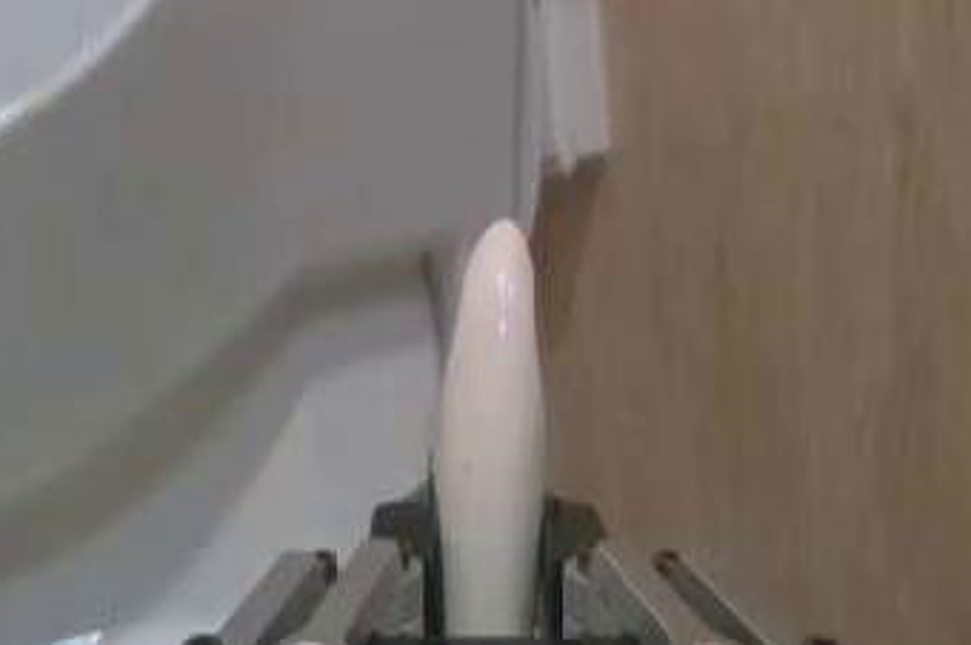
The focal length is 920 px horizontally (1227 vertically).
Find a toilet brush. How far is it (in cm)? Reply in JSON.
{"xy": [489, 418], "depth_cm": 17.5}
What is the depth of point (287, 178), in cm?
25.4
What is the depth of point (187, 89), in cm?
23.1
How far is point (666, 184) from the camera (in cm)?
62.7
